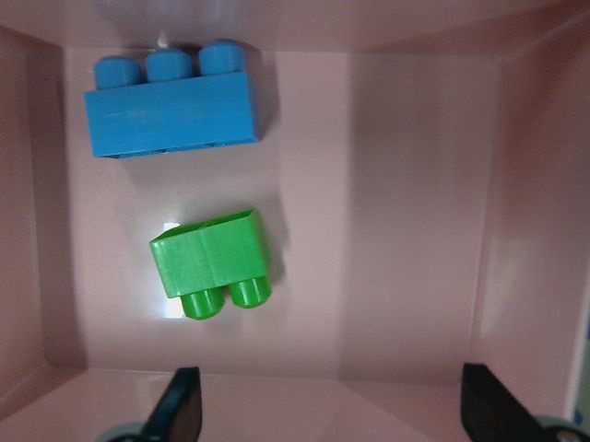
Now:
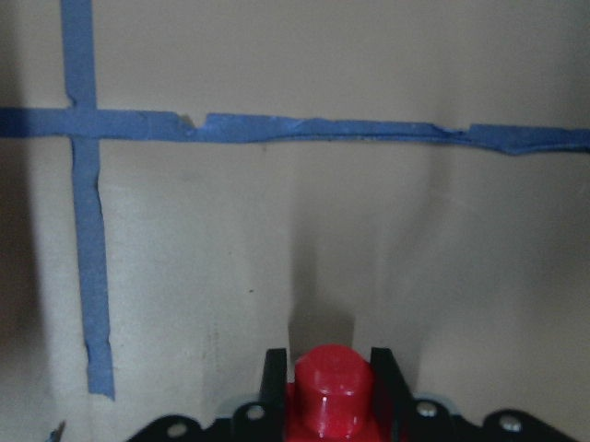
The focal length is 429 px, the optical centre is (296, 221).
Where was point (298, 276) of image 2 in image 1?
out of view
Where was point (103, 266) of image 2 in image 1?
out of view
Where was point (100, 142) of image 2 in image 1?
out of view
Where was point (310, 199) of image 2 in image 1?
out of view
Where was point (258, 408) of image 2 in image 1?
on the gripper
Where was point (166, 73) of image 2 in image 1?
out of view
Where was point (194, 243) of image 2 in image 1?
out of view
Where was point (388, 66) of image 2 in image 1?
out of view
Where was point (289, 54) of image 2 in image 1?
out of view
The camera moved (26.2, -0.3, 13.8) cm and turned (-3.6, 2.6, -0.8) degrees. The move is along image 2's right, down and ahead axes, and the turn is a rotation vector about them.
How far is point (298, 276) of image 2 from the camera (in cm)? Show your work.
In image 1: out of view, so can't triangulate
Depth by eye ≈ 15.7 cm
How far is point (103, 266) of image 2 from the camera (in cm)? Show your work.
In image 1: out of view, so can't triangulate
Depth by eye ≈ 15.6 cm
